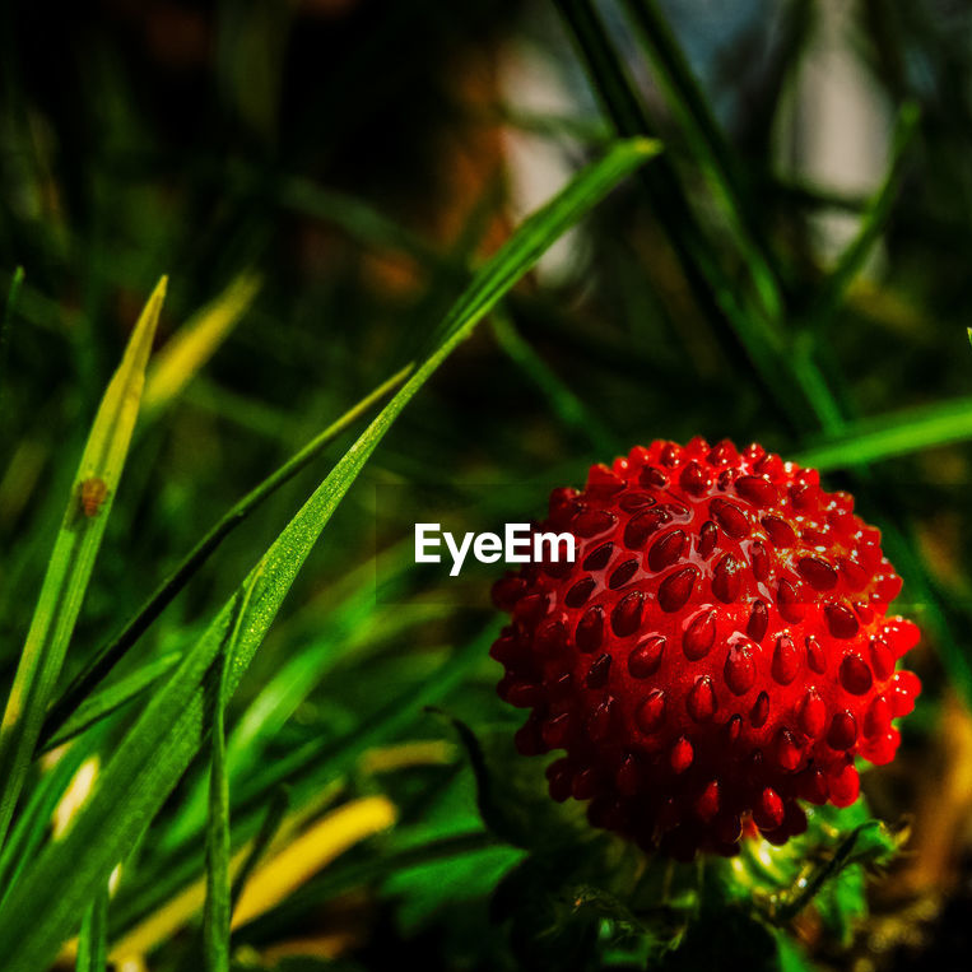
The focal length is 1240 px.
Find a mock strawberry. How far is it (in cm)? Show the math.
Pixel: (706, 646)
Endpoints: (650, 447), (767, 838)
Apparent size = √((767 - 650)² + (838 - 447)²) = 408 px
True size ≈ 1.2 cm
Depth = focal length · true size / apparent size = 1240 · 1.2 / 408 = 3.6 cm
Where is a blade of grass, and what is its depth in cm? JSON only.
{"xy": [45, 650], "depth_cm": 3.8}
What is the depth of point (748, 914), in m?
0.039
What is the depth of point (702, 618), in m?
0.036
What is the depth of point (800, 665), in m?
0.036
